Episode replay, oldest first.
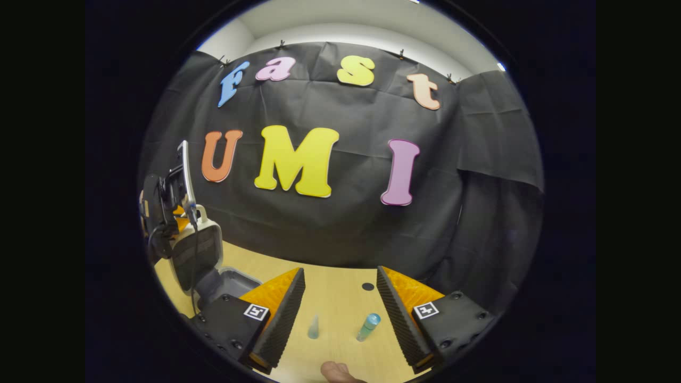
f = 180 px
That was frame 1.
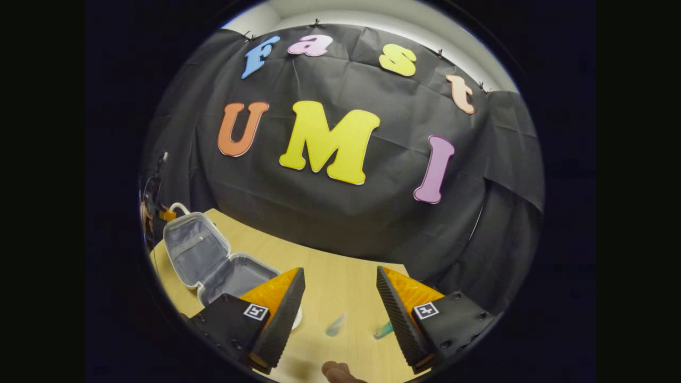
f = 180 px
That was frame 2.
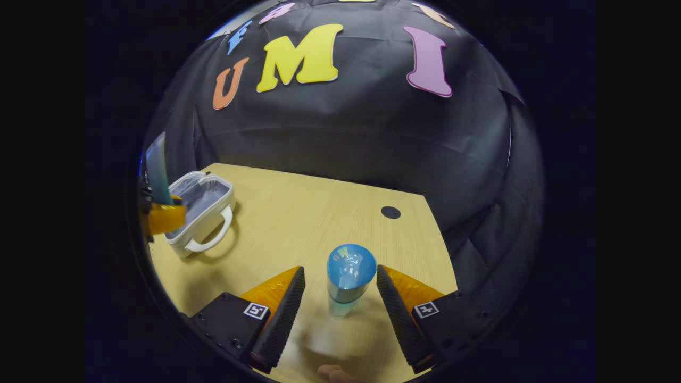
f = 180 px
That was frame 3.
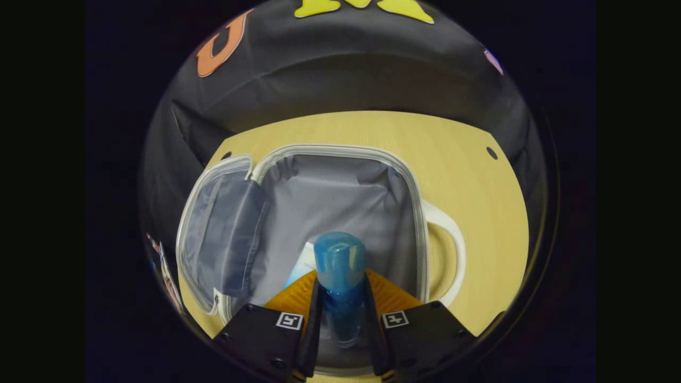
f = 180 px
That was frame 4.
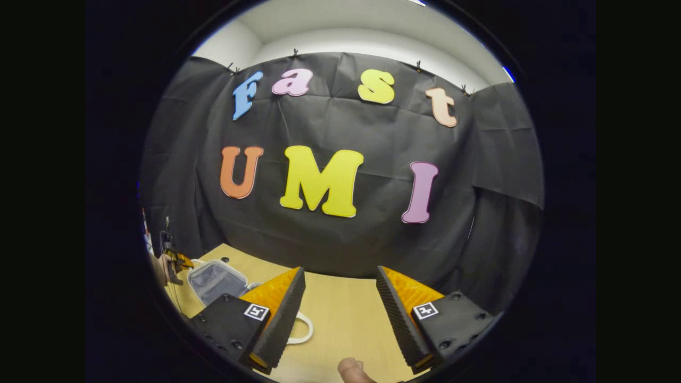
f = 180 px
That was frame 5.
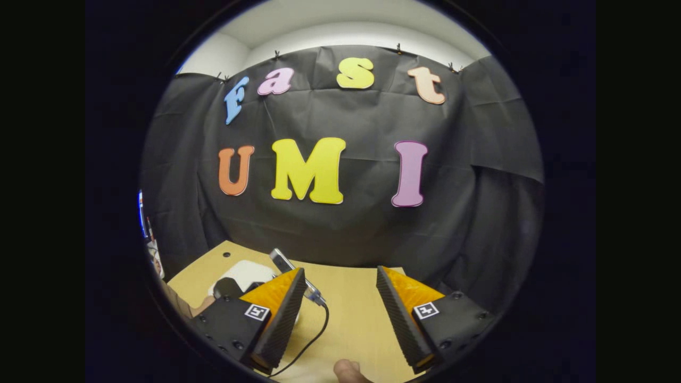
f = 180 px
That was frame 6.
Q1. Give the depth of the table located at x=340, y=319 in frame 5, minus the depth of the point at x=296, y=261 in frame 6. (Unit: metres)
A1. -0.327 m.

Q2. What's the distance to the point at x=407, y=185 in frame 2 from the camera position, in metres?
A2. 0.604 m.

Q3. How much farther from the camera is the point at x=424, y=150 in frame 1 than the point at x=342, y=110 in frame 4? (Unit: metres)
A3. 0.272 m.

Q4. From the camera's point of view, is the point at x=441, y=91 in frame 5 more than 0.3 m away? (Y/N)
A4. Y.

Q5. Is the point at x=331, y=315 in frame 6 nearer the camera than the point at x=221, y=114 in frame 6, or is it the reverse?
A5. The point at x=331, y=315 in frame 6.

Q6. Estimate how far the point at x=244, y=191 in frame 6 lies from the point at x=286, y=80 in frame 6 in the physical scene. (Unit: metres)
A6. 0.747 m.

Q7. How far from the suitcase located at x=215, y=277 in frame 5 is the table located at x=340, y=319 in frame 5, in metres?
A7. 0.560 m.

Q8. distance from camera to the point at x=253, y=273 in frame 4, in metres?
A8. 0.182 m.

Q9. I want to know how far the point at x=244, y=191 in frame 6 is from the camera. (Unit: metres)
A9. 0.798 m.

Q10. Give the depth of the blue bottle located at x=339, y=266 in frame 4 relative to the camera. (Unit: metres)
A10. 0.101 m.

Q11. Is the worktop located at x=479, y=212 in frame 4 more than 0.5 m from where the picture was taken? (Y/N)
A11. N.

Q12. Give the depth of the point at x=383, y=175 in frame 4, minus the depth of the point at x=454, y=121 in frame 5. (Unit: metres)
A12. -0.479 m.

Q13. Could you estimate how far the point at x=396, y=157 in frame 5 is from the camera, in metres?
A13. 0.695 m.

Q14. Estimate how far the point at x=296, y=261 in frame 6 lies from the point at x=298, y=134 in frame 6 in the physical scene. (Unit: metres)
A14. 0.706 m.

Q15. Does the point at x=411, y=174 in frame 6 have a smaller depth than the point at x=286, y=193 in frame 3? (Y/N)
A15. N.

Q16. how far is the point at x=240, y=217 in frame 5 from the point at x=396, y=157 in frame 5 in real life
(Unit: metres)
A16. 0.853 m.

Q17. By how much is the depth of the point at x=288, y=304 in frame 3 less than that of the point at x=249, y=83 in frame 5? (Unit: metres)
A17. 0.656 m.

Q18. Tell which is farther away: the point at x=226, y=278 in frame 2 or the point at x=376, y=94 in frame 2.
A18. The point at x=376, y=94 in frame 2.

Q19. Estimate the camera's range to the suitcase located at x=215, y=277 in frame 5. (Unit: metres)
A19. 0.477 m.

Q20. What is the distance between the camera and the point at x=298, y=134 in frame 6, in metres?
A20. 0.689 m.

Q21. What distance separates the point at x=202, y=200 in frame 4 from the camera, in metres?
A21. 0.298 m.

